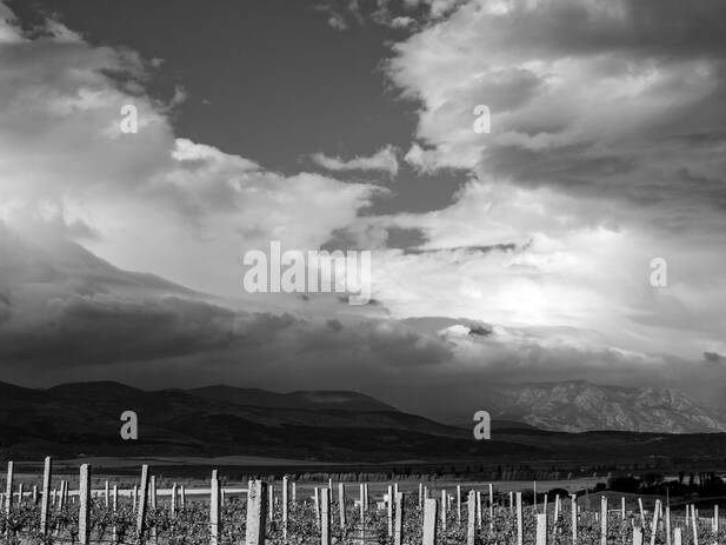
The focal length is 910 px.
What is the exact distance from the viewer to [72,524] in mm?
30848

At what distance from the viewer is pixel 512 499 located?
66.9 meters

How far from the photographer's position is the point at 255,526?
9.28m

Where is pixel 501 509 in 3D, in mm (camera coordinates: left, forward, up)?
(-7808, 51502, -13496)

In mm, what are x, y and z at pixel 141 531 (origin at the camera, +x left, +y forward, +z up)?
(5214, 20778, -6101)

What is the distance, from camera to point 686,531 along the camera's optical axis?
4354cm

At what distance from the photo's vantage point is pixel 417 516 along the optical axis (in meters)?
51.9

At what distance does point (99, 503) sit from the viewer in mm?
46453

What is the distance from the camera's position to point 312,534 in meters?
31.6

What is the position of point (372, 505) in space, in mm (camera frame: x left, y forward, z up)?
(-618, 66157, -17211)

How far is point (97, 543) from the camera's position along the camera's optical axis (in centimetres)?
2660

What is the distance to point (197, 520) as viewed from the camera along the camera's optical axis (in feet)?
115
